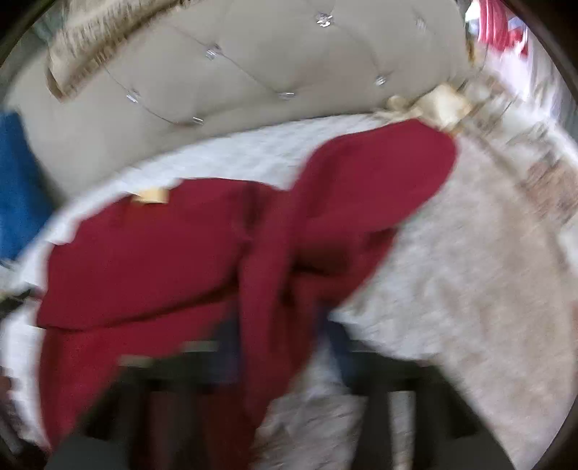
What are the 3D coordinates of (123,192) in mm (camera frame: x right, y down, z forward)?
(-257, -91, 288)

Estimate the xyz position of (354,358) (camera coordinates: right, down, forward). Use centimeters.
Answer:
(2.7, 4.0, 7.2)

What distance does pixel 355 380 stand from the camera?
65 millimetres

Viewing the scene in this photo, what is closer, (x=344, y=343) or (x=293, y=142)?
(x=344, y=343)

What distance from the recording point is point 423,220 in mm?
149

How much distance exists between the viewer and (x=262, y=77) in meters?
0.246

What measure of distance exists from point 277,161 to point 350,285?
0.164m

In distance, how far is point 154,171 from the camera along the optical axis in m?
0.296

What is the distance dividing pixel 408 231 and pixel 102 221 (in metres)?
0.343

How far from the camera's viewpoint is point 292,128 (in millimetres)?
285

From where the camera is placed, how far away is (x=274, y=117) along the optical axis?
0.305 meters

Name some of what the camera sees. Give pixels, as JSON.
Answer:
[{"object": "sleeve", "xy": [375, 180]}]

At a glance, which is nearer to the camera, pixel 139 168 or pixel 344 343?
pixel 344 343

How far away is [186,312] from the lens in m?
0.130

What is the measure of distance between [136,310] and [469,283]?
238 mm

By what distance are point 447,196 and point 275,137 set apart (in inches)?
8.73

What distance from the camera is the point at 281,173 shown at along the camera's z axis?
0.704 feet

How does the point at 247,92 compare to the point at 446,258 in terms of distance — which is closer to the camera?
the point at 446,258
